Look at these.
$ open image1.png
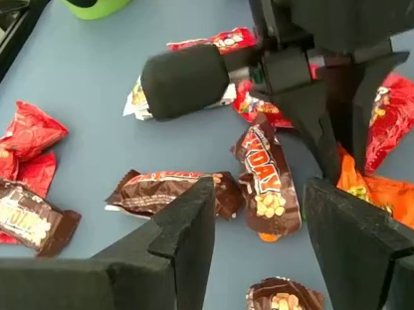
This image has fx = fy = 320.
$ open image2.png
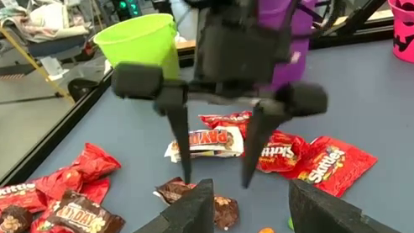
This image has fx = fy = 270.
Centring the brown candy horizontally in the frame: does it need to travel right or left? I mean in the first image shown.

Left.

